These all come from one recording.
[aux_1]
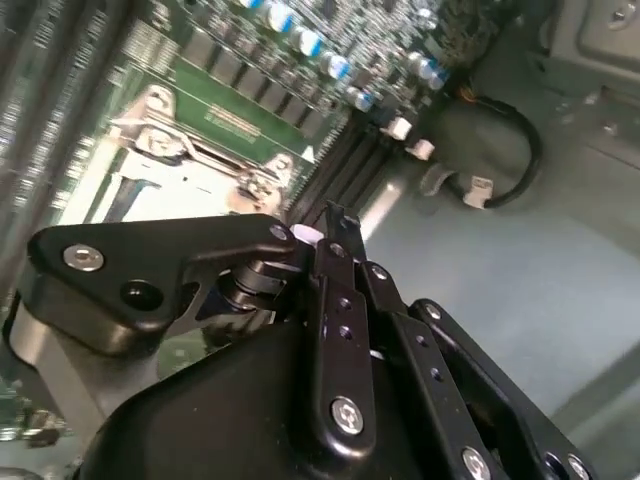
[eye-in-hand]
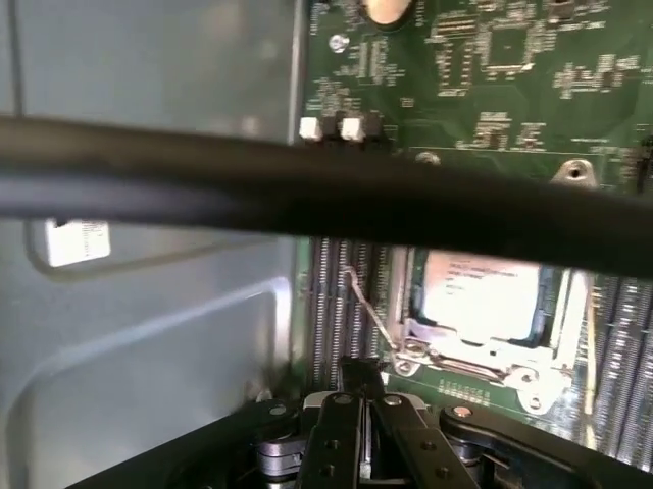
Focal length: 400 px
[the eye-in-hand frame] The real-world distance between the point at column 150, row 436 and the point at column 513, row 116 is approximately 0.183 metres.
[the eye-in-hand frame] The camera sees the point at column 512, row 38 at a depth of 0.152 metres.
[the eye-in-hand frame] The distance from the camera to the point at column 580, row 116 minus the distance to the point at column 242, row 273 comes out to -0.031 metres.
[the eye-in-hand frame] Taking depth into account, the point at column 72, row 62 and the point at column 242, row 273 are 0.099 metres apart.
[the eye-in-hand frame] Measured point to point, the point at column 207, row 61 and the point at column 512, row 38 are 0.114 metres apart.
